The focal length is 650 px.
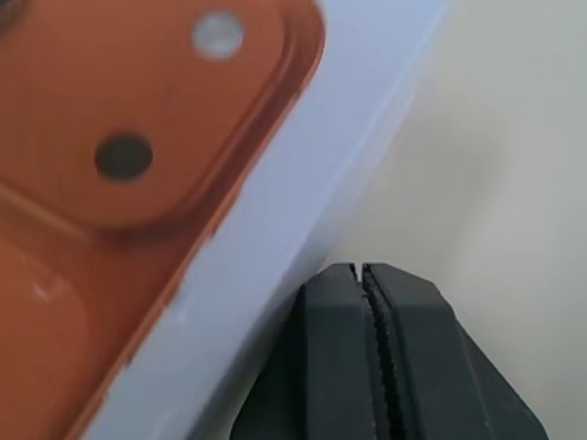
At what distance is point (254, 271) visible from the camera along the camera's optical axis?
0.235 feet

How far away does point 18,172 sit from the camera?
0.252ft

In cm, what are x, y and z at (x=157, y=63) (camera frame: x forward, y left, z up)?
(8.2, 1.7, 1.9)

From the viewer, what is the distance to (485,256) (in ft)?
0.425

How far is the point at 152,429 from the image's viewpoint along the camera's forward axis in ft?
0.218

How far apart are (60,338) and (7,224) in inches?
0.60

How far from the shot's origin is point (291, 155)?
0.253ft

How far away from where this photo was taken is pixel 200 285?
7.1 cm

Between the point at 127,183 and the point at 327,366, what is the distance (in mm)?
31

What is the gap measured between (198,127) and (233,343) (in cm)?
2.6

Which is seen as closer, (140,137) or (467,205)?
(140,137)

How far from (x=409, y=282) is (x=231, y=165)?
0.028 metres

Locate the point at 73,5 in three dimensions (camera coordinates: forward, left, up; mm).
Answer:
(84, 28, 28)

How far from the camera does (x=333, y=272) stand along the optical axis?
90 mm

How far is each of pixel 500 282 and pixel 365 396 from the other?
2.79 inches

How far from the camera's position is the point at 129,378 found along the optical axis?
0.068m

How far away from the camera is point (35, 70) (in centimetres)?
8.1

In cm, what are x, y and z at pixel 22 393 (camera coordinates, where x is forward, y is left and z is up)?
(6.9, 2.9, -1.8)

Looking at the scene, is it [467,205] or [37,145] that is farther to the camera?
[467,205]

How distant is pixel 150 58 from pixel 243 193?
2.2cm

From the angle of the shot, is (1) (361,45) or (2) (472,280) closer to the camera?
(1) (361,45)
